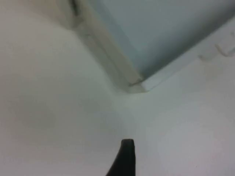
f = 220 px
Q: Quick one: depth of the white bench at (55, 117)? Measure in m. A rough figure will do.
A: Around 0.31 meters.
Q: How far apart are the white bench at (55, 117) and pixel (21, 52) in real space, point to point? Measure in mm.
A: roughly 102 millimeters
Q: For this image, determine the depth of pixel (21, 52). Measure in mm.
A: Pixel (21, 52) sits about 314 millimeters away.
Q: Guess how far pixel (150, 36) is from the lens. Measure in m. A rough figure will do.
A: It's roughly 0.33 meters from the lens.
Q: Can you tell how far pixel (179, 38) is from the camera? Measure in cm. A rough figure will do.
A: Roughly 33 centimeters.
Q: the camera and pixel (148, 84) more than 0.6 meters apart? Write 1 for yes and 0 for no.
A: 0
